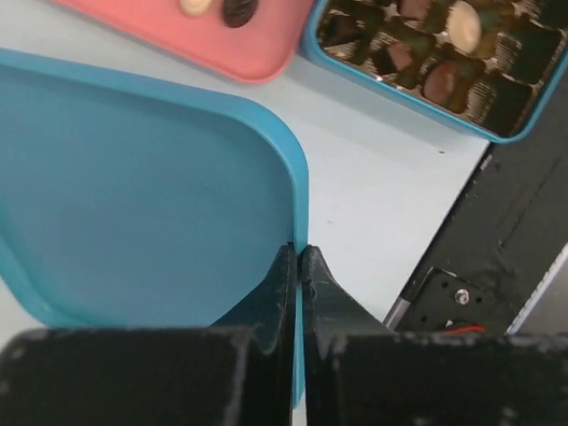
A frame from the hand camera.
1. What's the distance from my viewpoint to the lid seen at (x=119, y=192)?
About 15.2 centimeters from the camera.
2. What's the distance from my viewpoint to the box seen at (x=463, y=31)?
About 31.9 centimeters from the camera.
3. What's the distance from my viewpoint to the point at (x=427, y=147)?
About 36.7 centimeters from the camera.
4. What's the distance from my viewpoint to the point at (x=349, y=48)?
About 30.7 centimeters from the camera.
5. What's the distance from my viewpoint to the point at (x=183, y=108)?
About 12.1 centimeters from the camera.
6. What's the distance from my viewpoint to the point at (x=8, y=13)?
About 33.0 centimeters from the camera.
